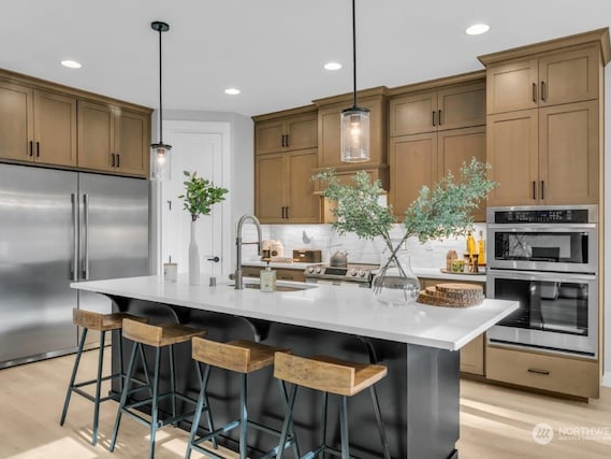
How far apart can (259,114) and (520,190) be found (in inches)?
121

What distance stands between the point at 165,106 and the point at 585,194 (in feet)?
13.5

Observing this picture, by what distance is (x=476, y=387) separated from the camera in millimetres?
3652

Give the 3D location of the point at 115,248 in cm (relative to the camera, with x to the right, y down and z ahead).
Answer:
(-198, 20, 474)

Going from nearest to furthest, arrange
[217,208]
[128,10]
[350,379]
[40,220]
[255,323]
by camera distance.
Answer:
[350,379], [255,323], [128,10], [40,220], [217,208]

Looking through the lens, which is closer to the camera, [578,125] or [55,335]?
[578,125]

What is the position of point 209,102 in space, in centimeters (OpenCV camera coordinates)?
(-103, -136, 491)

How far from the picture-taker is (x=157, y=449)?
102 inches

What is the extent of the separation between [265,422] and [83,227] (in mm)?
2982

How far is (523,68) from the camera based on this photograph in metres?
3.56

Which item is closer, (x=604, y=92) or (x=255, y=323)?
(x=255, y=323)

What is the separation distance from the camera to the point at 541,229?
3435 mm

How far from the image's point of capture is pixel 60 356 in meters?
4.37

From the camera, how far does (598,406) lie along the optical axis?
3.29 metres

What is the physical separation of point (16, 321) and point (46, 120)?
186cm

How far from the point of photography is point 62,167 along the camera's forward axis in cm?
440

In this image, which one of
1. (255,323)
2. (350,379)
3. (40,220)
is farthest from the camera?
(40,220)

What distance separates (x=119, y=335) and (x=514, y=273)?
296cm

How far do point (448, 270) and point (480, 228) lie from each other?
561mm

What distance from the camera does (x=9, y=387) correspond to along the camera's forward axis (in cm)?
354

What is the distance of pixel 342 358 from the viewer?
2.20 meters

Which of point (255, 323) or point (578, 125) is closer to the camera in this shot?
point (255, 323)

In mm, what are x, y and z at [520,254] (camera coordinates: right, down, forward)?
(1634, 188, 3544)
